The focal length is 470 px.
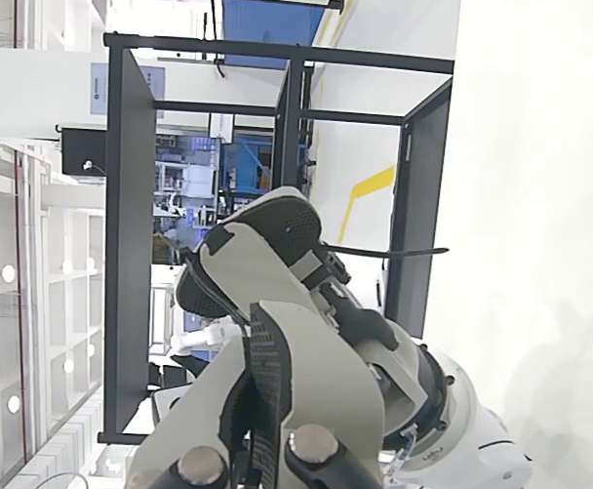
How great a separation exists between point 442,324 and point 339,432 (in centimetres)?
45.4

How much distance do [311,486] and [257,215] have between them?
95 mm

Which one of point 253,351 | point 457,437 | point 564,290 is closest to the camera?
point 253,351

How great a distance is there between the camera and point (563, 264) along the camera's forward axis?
34.2 cm

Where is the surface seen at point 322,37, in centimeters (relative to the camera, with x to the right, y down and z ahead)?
(21.4, -175.9, 429.5)

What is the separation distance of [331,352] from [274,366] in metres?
0.013

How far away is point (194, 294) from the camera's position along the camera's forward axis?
16.0 centimetres

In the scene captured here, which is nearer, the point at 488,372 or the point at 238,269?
the point at 238,269

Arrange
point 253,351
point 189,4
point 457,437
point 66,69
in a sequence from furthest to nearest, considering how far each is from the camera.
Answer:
point 189,4 > point 66,69 > point 457,437 > point 253,351

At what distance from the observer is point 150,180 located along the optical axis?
3.533 feet

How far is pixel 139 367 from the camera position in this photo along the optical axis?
3.346 feet

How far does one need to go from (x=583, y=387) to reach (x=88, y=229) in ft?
18.845

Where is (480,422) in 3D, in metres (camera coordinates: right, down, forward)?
(0.106, 0.104, 0.264)

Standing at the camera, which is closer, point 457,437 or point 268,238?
point 268,238

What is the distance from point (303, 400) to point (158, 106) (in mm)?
1171

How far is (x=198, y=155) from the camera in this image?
440.5 cm

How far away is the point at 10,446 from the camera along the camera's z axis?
4289 millimetres

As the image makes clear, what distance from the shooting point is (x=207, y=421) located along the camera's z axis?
9.1cm

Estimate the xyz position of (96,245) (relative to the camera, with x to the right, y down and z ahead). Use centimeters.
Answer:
(-239.1, 5.1, 549.2)

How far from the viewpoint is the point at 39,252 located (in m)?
4.391

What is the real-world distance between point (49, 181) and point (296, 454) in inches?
204.61

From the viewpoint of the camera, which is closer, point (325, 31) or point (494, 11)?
point (494, 11)

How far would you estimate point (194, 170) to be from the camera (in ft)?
14.390
